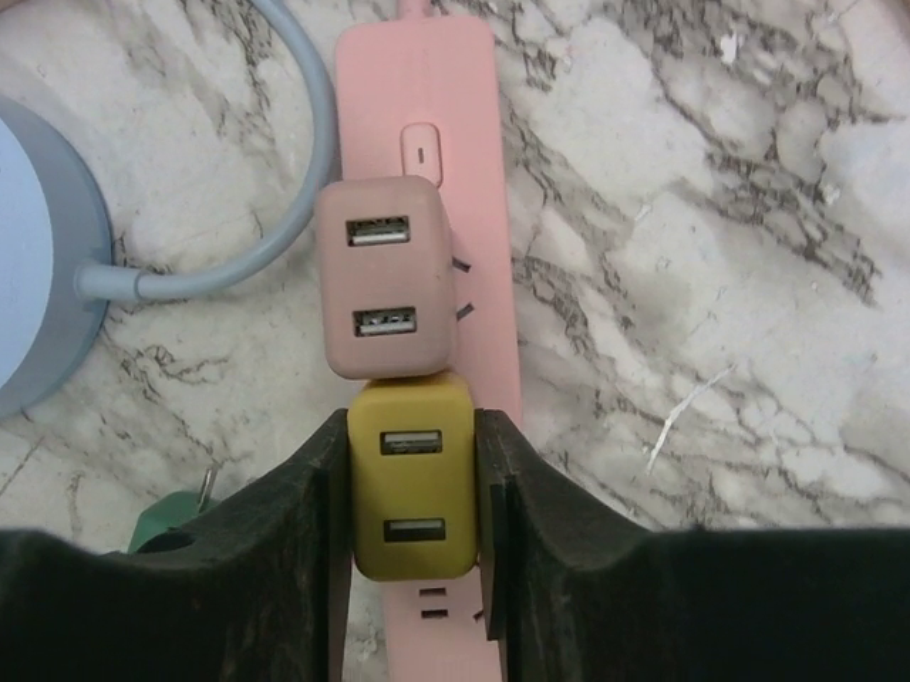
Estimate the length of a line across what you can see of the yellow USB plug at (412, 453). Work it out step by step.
Actual span ≈ 4.1 cm
Edge pixels: (408, 380), (419, 579)
Span in pixels = √((419 - 408)² + (579 - 380)²) = 199 px
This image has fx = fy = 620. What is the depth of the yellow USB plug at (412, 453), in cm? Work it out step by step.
Distance from the camera = focal length × actual span / span in pixels = 620 × 4.1 / 199 = 12.8 cm
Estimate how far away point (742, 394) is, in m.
0.20
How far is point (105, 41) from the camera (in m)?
0.19
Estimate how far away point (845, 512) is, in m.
0.20
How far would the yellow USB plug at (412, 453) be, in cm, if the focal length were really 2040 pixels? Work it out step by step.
Distance from the camera = focal length × actual span / span in pixels = 2040 × 4.1 / 199 = 42.0 cm
